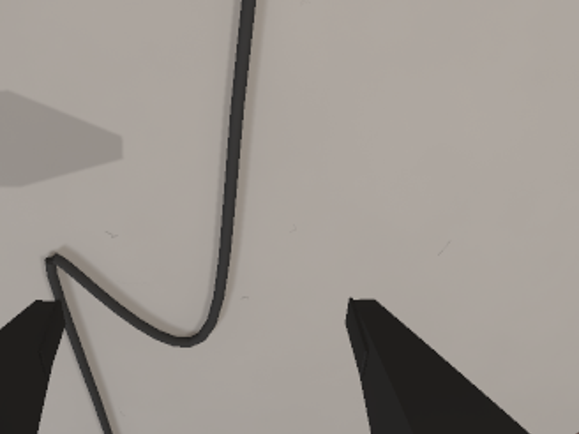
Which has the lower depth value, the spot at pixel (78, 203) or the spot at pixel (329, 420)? spot at pixel (78, 203)
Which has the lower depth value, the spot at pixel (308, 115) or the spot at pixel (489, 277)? spot at pixel (308, 115)
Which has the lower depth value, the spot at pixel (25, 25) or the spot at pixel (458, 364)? spot at pixel (25, 25)
